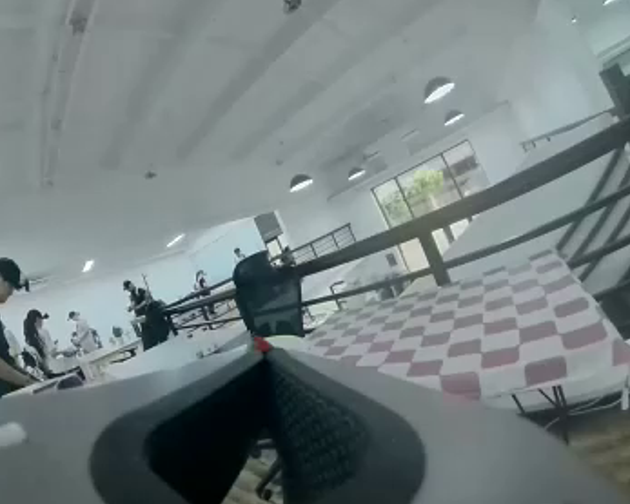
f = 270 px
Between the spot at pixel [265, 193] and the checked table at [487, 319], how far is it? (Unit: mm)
5708 millimetres
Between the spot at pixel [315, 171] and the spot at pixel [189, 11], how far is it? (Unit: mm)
4623 millimetres
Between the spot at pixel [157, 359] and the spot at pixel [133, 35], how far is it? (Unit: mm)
3246 millimetres
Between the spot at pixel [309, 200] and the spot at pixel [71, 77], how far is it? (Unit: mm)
5138 millimetres
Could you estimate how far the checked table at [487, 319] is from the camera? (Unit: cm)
76.4 centimetres
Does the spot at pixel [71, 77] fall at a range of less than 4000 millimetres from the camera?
yes
